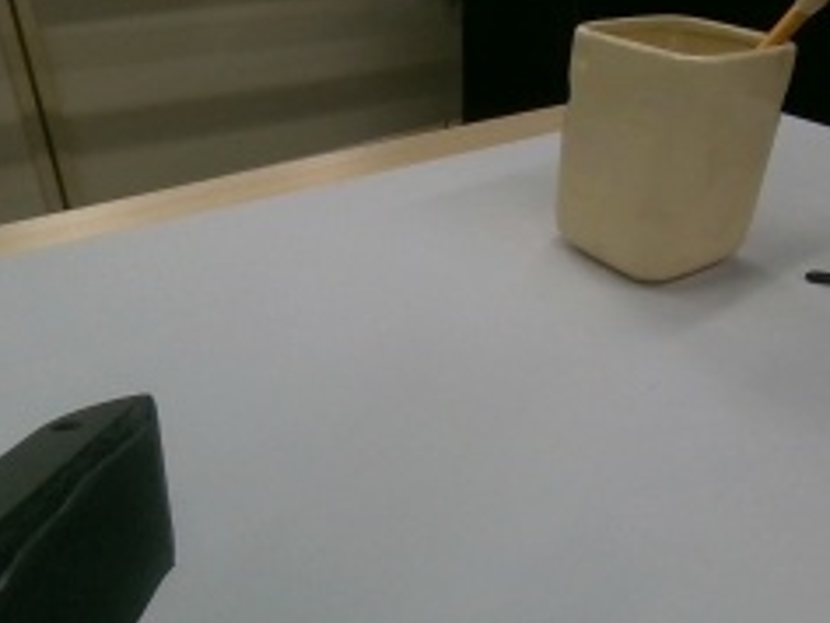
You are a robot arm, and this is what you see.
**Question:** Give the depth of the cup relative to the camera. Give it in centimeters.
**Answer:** 32.2 cm

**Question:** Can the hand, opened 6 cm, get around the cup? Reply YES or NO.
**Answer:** NO

